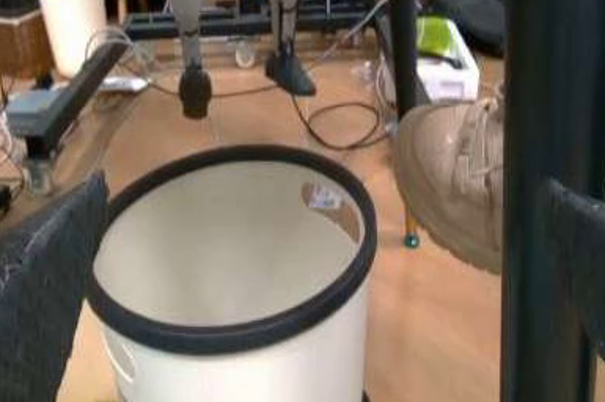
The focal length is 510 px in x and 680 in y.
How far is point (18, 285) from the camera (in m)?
0.080
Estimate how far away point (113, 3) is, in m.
2.399
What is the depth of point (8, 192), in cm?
136.2
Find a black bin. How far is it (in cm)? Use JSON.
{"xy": [234, 330], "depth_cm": 31.3}
